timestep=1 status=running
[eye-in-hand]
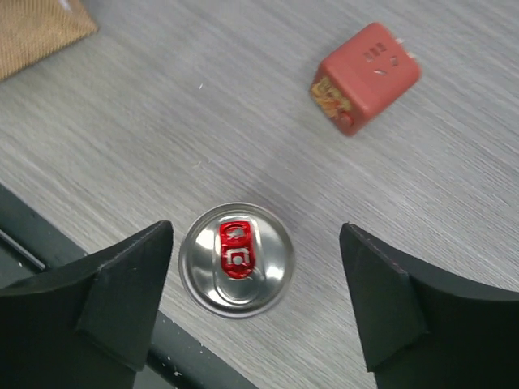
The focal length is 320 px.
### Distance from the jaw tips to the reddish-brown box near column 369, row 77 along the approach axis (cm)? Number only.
12.8

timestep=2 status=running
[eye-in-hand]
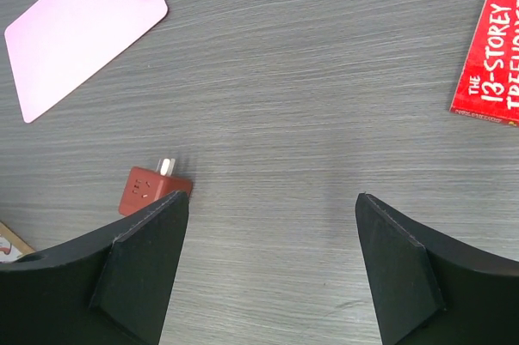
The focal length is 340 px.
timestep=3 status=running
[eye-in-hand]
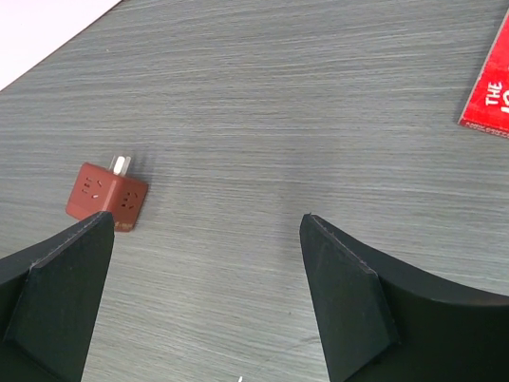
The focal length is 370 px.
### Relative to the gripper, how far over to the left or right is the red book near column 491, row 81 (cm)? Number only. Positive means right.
22.1

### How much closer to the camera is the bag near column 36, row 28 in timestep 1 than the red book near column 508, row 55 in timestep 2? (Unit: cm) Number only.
4.9

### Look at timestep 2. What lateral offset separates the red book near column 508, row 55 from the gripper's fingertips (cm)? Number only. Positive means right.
21.8

